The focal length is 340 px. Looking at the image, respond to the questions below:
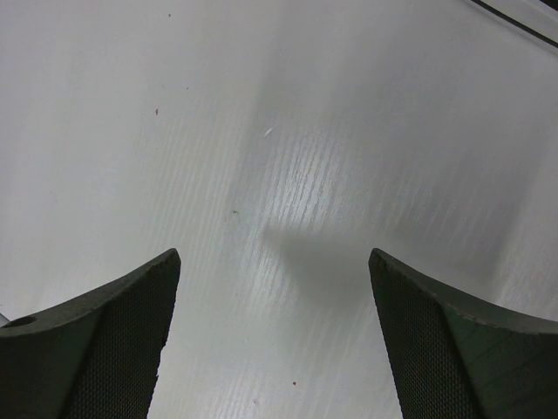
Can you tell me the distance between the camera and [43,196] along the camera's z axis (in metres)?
0.26

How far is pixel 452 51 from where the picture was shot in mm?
144

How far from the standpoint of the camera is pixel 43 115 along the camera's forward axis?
0.842ft

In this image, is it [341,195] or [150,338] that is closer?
[150,338]

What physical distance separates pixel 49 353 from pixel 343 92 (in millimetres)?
150

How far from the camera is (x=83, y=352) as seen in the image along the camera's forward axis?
7.6cm

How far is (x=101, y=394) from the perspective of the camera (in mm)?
83

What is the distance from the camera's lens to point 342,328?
169 millimetres

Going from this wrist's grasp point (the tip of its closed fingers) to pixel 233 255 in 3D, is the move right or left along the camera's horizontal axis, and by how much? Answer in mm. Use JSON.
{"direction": "left", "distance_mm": 23}

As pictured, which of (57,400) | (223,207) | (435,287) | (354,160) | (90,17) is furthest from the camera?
(90,17)

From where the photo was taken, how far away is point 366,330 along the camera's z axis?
164mm

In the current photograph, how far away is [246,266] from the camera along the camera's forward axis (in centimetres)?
19.0

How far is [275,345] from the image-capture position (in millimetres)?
185

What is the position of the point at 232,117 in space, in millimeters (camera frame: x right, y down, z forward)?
(-25, -52, 189)

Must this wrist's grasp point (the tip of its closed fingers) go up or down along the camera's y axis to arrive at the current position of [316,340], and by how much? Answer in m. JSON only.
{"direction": "down", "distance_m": 0.046}

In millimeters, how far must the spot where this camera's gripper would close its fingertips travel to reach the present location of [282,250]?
32

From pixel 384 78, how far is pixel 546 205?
84 millimetres

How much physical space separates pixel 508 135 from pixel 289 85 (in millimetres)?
101

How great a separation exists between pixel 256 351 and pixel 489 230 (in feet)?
0.43

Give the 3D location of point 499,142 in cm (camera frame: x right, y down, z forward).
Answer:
(9.1, -2.8, 13.9)

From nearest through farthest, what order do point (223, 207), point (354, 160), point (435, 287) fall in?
point (435, 287) < point (354, 160) < point (223, 207)

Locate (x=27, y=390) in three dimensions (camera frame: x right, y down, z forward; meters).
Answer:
(-0.045, 0.032, 0.061)

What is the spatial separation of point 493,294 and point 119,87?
0.790 ft

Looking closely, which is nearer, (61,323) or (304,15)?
(61,323)

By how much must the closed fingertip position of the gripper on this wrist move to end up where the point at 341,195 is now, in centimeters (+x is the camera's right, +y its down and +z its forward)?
(3.3, -2.8, 1.7)

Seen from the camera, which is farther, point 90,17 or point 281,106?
point 90,17

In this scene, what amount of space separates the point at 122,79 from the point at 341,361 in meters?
0.22
